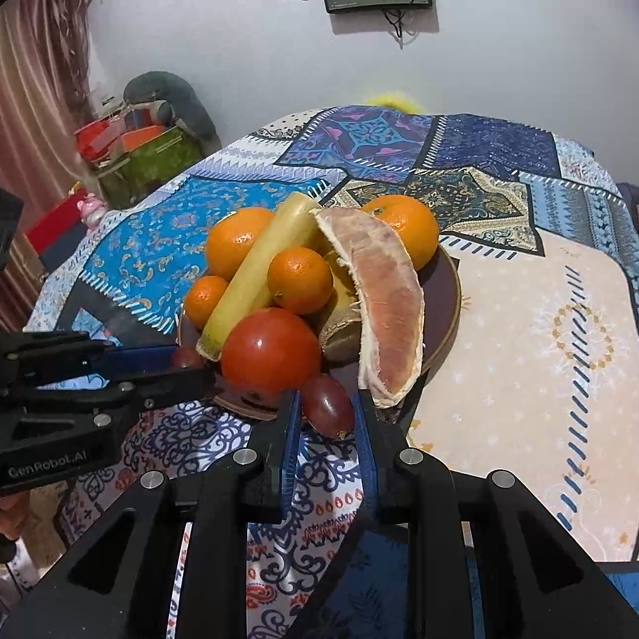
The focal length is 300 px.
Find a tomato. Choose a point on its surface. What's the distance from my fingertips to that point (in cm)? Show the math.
Where the fingertips would meet: pixel (325, 409), depth ≈ 12.9 cm
Tomato: pixel (271, 348), depth ≈ 13.1 cm
Ahead = object depth − fingertip depth = 13.1 − 12.9 = 0.2 cm
Right of the fingertips ≈ -2.3 cm
Down from the fingertips ≈ -2.7 cm
Total distance = √(ahead² + right² + down²) = √(0.2² + (-2.3)² + (-2.7)²) = 3.6 cm
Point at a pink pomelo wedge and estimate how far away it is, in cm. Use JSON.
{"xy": [392, 305], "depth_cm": 14.1}
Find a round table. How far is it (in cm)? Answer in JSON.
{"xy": [543, 344], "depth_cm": 15.6}
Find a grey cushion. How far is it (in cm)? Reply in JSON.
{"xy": [193, 105], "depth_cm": 109.7}
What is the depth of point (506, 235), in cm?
23.0
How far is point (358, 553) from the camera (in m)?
0.107
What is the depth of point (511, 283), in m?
0.190
